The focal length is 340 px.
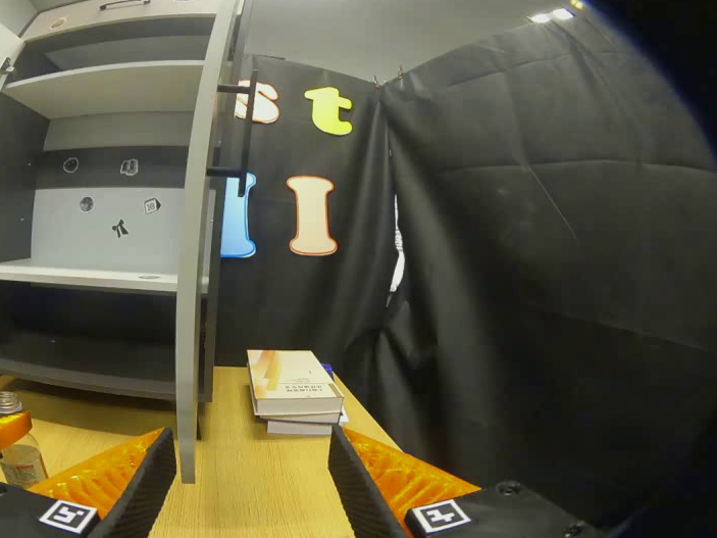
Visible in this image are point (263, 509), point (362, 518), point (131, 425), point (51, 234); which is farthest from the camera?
point (51, 234)

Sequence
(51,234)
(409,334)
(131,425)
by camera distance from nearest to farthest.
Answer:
(131,425)
(51,234)
(409,334)

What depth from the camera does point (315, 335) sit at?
3.495 feet

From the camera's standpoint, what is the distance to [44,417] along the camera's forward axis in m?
0.345

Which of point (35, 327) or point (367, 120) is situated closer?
point (35, 327)

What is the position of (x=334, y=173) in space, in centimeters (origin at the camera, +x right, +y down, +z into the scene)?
(-6.7, -37.2, 107.0)

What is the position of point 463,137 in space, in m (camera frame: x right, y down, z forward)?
(0.351, -0.445, 0.883)

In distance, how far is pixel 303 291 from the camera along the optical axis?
102.5cm

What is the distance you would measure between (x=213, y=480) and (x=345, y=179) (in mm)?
1046

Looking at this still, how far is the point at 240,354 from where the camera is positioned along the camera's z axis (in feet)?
3.073

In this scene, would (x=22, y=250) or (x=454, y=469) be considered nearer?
(x=22, y=250)

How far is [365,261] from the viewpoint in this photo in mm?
1136

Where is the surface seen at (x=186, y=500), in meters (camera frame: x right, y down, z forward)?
(-0.227, 0.405, 0.319)

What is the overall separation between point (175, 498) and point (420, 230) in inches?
40.28

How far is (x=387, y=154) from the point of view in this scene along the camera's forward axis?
1.175m

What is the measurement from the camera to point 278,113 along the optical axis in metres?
0.983

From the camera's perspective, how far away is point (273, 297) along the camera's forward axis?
97.5 cm

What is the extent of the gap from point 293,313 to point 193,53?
0.875 metres

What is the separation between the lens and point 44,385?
1.453ft

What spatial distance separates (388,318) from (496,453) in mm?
651

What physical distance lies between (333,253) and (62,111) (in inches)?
37.53

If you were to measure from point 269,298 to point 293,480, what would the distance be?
64.2 cm

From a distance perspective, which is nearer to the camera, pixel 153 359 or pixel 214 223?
pixel 214 223
